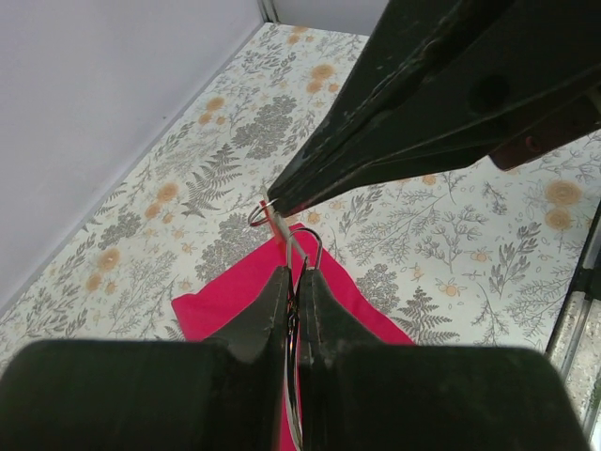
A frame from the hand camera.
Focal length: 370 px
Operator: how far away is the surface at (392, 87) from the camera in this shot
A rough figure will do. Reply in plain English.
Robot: It's 9 cm away.
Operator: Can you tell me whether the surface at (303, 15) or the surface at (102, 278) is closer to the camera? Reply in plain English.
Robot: Should be the surface at (102, 278).
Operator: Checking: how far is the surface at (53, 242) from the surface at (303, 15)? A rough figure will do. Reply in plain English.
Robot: I get 69 cm.
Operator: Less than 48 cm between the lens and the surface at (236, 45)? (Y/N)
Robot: N
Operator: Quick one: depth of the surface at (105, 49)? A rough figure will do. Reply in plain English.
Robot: It's roughly 61 cm from the lens.
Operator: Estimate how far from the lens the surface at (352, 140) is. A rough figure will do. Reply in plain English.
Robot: Around 11 cm.
